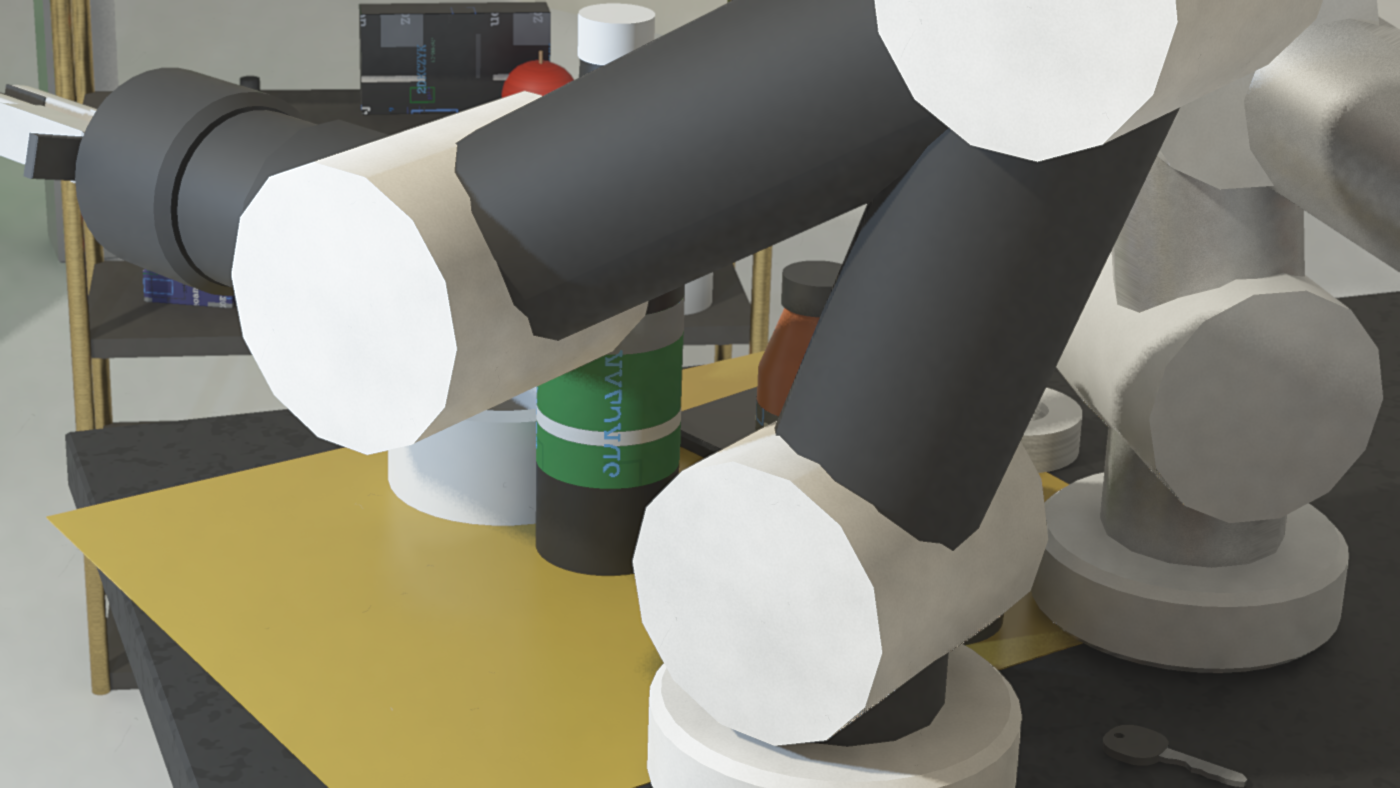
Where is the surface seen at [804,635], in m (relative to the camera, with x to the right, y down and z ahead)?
(0.035, 0.080, 0.919)

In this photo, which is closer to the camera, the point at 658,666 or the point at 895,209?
the point at 895,209

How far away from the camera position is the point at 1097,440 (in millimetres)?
1296

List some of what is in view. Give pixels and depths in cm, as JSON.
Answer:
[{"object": "key", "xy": [1156, 750], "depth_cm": 102.4}]

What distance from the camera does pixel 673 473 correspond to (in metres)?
1.150

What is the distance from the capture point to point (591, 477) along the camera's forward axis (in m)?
1.131

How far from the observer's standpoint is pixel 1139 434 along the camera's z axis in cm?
105.8

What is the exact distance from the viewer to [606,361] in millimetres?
1110

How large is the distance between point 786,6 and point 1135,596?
32.9 cm

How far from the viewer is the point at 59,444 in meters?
2.931

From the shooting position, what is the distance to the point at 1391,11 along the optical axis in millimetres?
3717

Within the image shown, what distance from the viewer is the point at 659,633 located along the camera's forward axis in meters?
0.958

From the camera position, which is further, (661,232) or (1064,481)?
(1064,481)

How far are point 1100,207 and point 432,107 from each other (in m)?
1.599

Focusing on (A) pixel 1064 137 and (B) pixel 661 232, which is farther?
(B) pixel 661 232

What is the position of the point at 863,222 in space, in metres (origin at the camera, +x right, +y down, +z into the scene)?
(0.053, -0.055, 0.893)

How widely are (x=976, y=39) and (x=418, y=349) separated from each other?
0.723ft

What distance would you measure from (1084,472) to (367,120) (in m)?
1.238
